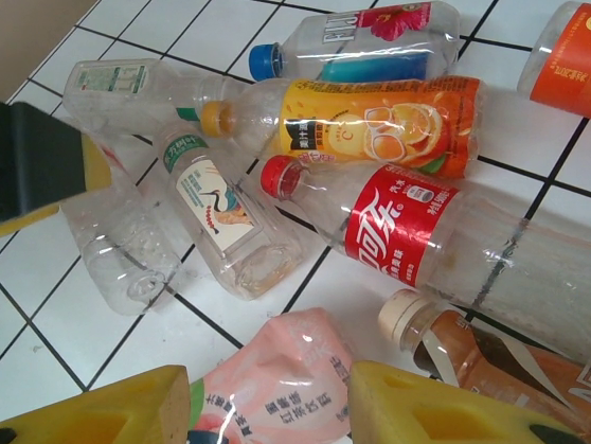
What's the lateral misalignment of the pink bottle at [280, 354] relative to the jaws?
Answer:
Laterally, the pink bottle at [280, 354] lies away from the gripper tips by 0.9 cm right.
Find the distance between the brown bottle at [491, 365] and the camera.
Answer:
The brown bottle at [491, 365] is at a depth of 19.5 cm.
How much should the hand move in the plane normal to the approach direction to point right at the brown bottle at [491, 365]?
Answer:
The alignment correction needed for the brown bottle at [491, 365] in the gripper's own frame is 10.7 cm right and 7.1 cm down.
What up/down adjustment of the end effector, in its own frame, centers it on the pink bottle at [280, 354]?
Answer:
The TCP, moving up or down in the end effector's frame to center on the pink bottle at [280, 354], needs to go 8.4 cm down.
